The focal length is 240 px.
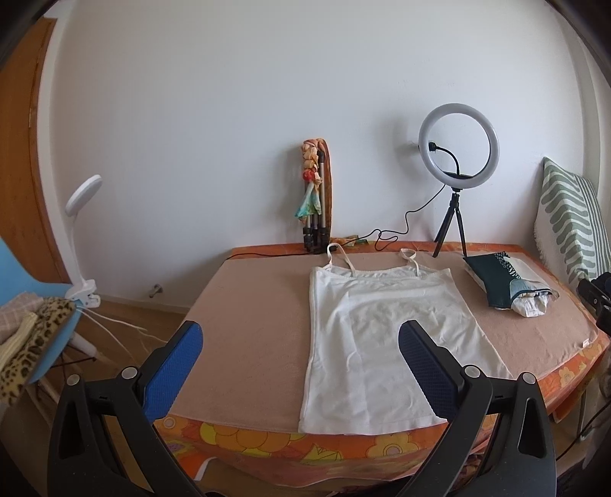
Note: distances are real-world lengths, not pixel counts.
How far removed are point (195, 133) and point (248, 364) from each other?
69.6 cm

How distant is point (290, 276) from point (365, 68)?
0.656 m

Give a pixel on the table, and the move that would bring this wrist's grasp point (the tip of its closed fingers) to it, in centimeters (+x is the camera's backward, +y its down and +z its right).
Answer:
(252, 328), offset (-31.4, 11.6, -9.7)

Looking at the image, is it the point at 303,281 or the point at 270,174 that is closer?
the point at 303,281

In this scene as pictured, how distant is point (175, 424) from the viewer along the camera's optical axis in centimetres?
24.5

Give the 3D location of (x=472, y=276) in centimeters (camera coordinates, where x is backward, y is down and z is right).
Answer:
(-51.8, 6.6, 47.4)

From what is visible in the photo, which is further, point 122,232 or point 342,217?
point 122,232

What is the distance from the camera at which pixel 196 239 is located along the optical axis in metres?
0.821

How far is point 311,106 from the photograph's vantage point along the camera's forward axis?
594 mm

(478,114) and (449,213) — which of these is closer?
(478,114)

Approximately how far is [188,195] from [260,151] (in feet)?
1.001

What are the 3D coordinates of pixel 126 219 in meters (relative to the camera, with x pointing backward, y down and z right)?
(-0.800, -0.143, -0.750)

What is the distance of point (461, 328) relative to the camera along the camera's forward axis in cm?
37.4

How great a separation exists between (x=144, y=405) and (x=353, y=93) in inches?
29.88

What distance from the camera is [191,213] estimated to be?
77.4 centimetres

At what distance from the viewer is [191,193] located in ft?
2.425

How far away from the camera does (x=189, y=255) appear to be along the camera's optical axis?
2.804ft

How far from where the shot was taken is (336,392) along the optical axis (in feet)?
0.991
